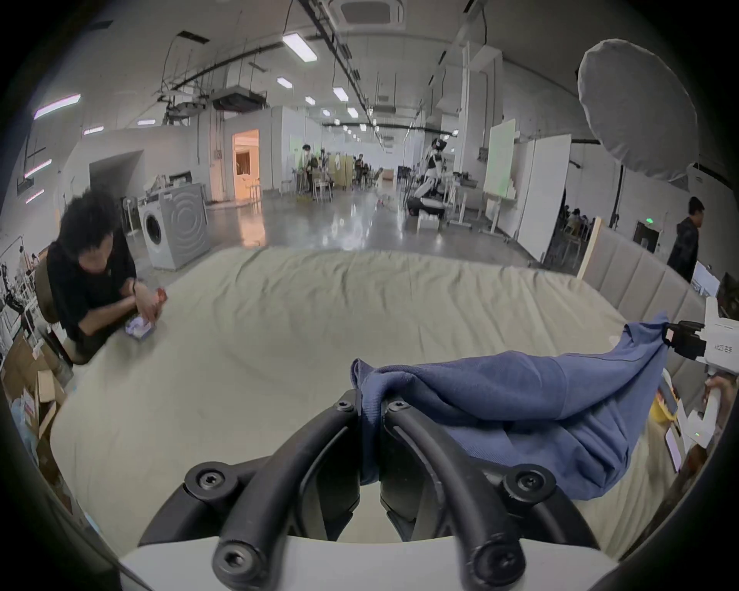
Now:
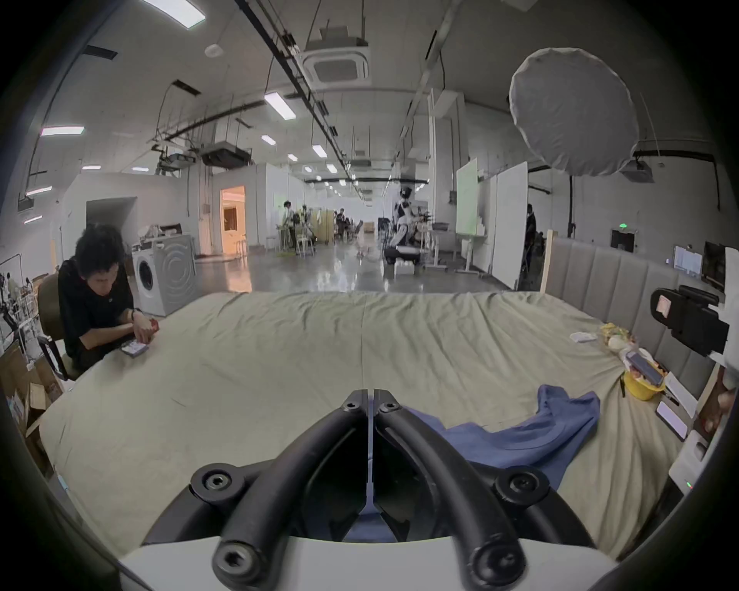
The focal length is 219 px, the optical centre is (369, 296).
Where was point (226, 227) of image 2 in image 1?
[239, 172]
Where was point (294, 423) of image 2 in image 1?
hidden
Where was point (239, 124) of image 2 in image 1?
[253, 68]
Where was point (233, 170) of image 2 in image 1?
[247, 114]
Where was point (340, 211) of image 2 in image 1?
[359, 157]
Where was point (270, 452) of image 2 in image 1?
hidden
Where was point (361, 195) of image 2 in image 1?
[382, 141]
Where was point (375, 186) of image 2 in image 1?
[396, 133]
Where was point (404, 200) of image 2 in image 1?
[437, 152]
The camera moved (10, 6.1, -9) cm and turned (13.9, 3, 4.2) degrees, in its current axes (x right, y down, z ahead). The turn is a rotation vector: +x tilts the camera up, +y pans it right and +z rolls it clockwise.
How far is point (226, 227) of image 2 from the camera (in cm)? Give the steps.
In image 1: (239, 172)
Lens distortion: too large to triangulate
Depth by eye ≈ 620.9 cm
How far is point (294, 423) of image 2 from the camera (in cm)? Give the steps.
In image 1: hidden, so can't triangulate
Depth by eye ≈ 32.8 cm
